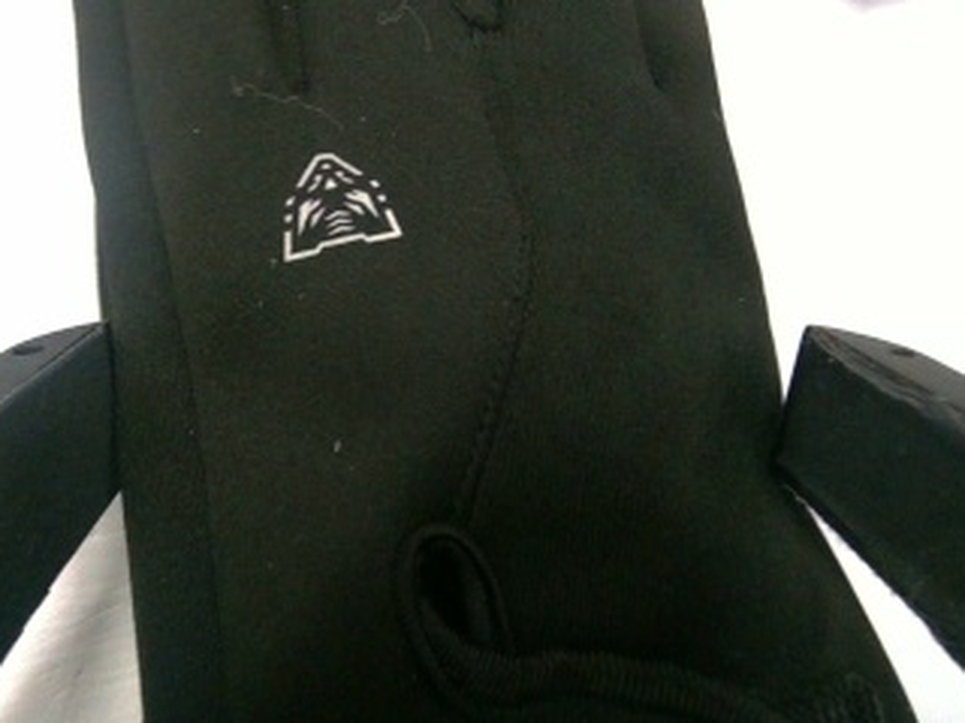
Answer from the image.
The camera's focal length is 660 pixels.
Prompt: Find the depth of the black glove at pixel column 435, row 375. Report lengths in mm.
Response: approx. 91 mm

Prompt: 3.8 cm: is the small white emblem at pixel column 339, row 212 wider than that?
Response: no

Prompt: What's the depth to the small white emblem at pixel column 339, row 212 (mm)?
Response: approx. 100 mm

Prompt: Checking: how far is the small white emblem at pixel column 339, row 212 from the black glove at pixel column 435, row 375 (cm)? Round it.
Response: approx. 3 cm

